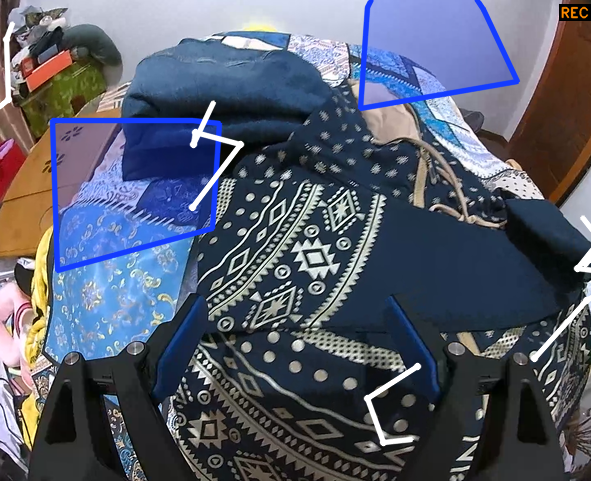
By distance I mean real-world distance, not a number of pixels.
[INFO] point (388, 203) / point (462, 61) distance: 172 cm
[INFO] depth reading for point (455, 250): 21 cm
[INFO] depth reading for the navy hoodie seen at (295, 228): 21 cm
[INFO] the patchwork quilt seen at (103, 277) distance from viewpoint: 19 cm
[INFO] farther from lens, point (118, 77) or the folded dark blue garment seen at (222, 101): point (118, 77)
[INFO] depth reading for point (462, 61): 105 cm
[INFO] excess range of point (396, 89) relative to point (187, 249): 28 cm
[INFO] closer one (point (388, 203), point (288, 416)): point (288, 416)
